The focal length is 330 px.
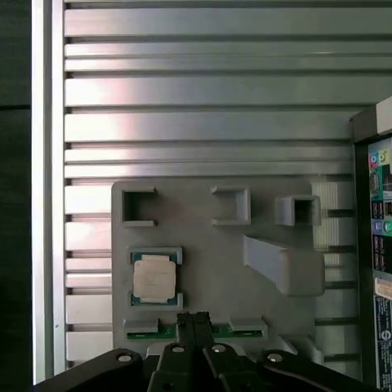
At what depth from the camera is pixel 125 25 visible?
0.36m

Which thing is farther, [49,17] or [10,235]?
[10,235]

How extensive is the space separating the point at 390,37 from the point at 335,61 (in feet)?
0.23

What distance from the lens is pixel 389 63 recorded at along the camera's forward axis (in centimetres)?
38.3

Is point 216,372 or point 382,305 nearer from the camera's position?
point 216,372

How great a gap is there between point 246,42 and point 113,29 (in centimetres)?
15.1

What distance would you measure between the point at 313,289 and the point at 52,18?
0.38 m

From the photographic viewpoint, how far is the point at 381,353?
0.35 metres

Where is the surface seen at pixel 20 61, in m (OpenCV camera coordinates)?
(-0.663, -0.509, 1.176)

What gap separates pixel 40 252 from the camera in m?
0.34

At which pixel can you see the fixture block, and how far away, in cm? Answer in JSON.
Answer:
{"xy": [238, 278], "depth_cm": 35.2}

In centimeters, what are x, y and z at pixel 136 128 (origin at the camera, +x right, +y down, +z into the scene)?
(-6.7, -7.4, 35.5)

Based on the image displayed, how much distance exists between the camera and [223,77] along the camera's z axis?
0.37 meters

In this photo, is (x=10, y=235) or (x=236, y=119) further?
(x=10, y=235)

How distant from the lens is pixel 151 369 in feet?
0.35

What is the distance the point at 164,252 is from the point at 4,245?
103.8 centimetres

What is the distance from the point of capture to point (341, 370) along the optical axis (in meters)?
0.36

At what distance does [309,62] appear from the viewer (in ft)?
1.23
